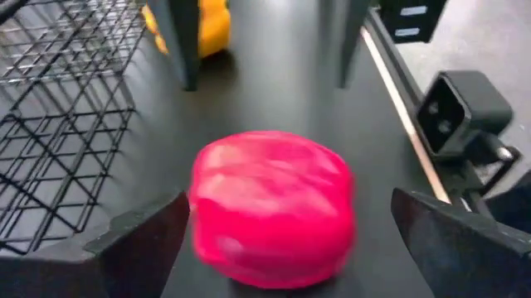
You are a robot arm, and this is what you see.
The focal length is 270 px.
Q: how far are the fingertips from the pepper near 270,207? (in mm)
10 millimeters.
